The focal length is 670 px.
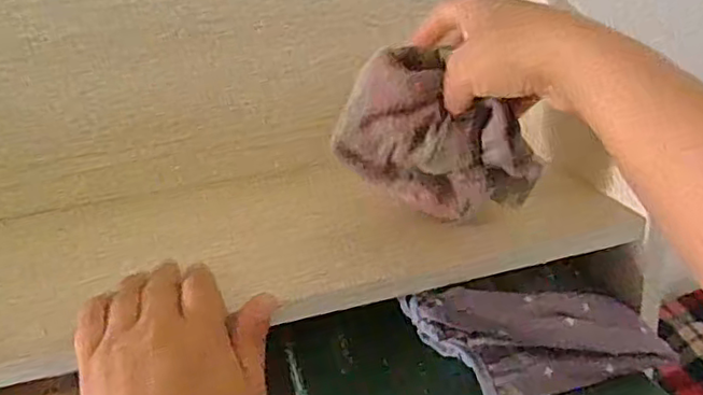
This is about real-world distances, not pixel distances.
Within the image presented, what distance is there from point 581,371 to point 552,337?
3.5 cm

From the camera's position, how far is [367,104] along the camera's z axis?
1.361 ft

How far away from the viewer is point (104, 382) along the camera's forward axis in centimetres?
32.7

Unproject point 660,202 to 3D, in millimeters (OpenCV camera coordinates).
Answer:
(141, 2, 304)

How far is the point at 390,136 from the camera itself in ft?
1.373

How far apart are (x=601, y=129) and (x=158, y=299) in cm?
24.6

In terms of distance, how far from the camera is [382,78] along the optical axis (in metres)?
0.413

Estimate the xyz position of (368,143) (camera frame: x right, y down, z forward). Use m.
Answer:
(0.011, -0.034, 0.420)

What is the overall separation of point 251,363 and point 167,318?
1.96 inches

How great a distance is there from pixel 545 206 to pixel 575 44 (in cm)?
20.1

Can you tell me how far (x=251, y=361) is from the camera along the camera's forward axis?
355mm

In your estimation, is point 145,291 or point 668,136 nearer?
point 668,136

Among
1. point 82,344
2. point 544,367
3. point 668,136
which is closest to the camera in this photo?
point 668,136

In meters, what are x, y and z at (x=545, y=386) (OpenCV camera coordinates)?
(0.120, 0.117, 0.413)

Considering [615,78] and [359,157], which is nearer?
[615,78]

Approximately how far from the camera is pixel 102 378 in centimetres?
32.7

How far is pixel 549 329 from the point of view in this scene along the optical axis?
40.5 centimetres

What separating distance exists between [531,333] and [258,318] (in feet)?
0.537

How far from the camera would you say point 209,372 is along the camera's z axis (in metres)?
0.336

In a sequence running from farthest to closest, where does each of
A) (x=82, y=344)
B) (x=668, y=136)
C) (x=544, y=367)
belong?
(x=544, y=367)
(x=82, y=344)
(x=668, y=136)

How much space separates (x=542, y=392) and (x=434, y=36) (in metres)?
0.237

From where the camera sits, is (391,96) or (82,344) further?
(391,96)

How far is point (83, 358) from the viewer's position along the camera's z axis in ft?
1.100
